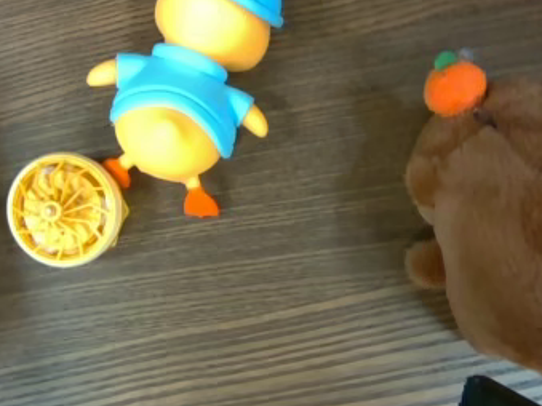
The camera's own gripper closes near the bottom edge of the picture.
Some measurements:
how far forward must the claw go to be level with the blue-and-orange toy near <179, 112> About 12.7 cm.
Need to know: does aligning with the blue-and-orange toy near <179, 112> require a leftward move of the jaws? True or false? True.
